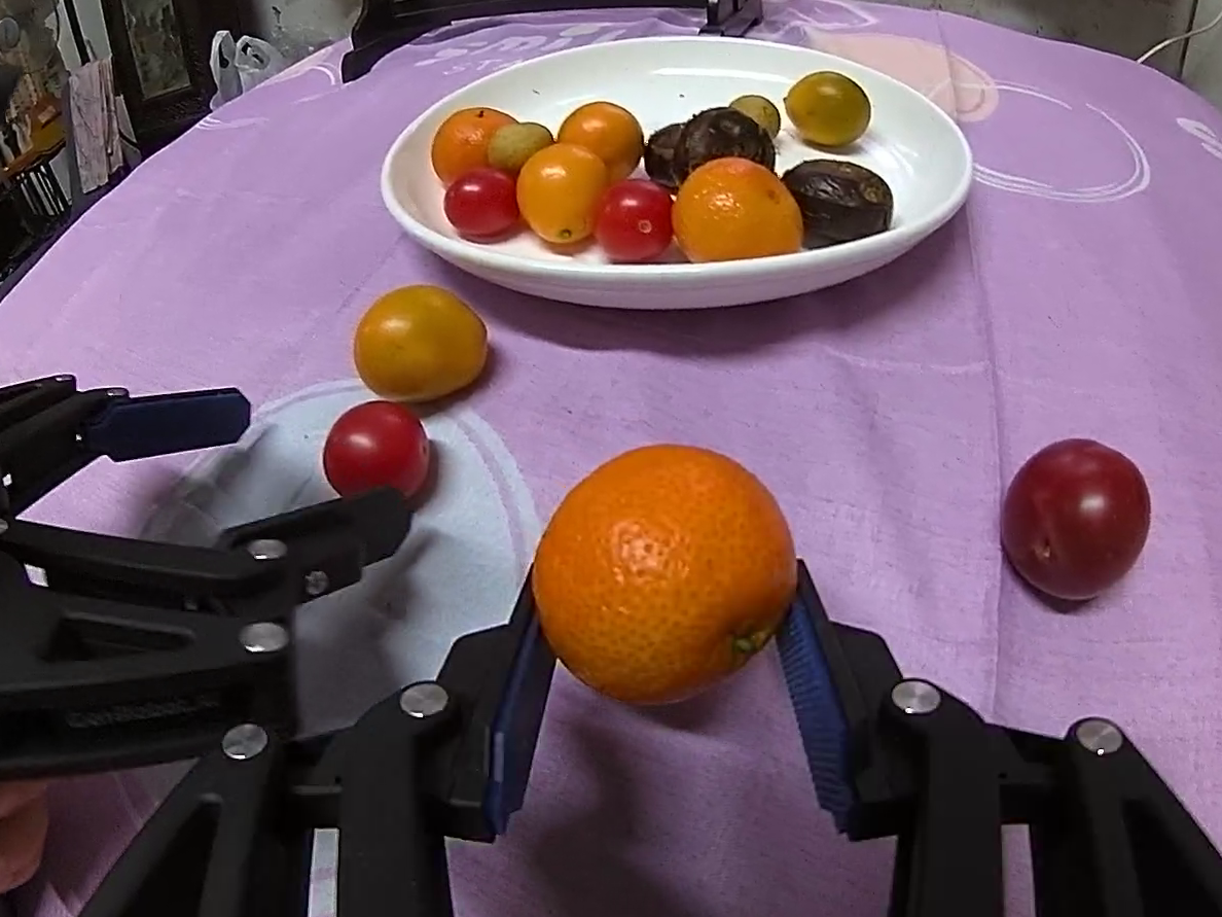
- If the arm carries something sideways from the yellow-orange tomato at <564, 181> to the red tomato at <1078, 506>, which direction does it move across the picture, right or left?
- Right
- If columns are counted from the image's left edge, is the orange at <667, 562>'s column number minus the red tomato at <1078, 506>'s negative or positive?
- Negative
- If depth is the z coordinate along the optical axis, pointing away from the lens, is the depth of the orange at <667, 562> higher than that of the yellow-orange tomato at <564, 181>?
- No
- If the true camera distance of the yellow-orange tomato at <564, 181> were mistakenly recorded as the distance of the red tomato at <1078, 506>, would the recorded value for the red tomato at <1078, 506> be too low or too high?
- Too high
